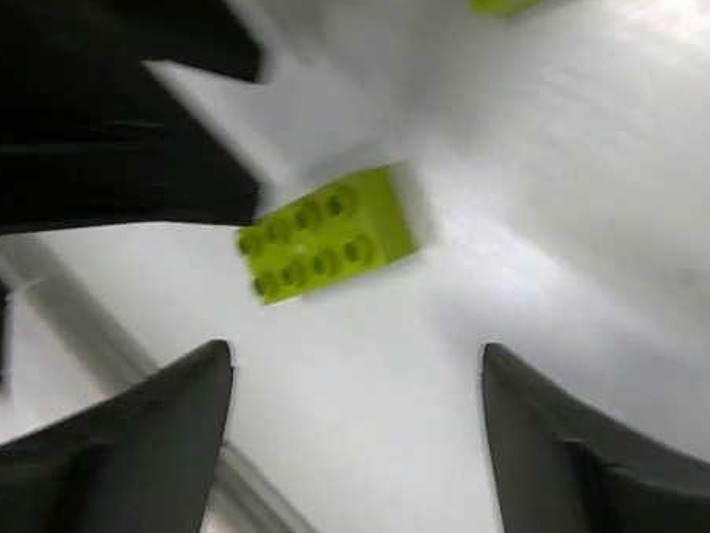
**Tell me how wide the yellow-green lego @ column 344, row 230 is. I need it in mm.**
approximately 30 millimetres

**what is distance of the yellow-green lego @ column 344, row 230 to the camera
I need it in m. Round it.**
approximately 0.20 metres

